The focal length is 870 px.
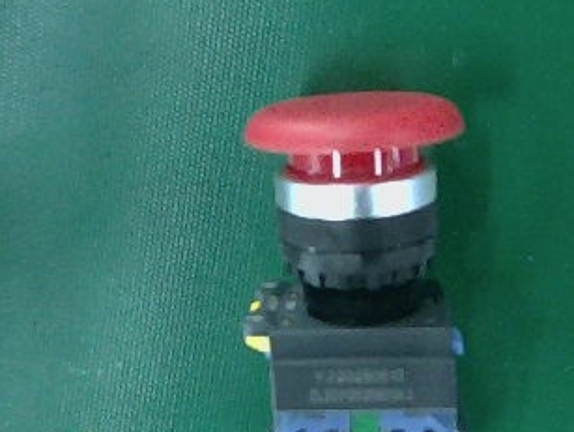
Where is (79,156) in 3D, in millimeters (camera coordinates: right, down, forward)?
(-43, -13, 183)

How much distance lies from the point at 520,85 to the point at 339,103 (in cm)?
3.8

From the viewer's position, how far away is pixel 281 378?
161mm

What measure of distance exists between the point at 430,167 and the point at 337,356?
39 mm

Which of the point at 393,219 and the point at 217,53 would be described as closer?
the point at 393,219

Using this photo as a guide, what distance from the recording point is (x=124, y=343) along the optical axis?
7.40 inches

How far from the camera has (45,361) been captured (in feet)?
0.625

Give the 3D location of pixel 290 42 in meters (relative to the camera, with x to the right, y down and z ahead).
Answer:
(0.001, -0.035, 0.175)

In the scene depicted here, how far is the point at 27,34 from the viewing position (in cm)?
18.0

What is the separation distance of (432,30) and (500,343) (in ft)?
0.215

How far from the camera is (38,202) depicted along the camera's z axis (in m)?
0.186

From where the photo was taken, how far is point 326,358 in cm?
15.9

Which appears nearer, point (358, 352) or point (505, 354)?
point (358, 352)

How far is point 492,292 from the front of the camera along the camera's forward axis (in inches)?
7.01

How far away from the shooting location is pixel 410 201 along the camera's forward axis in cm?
15.5

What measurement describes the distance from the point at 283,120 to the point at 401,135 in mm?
22

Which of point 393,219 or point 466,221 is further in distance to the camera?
point 466,221

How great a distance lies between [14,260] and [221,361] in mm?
49

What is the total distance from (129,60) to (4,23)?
0.089 ft

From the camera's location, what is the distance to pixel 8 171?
18.6 centimetres

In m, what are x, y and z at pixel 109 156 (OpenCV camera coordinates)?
(-0.037, -0.012, 0.183)
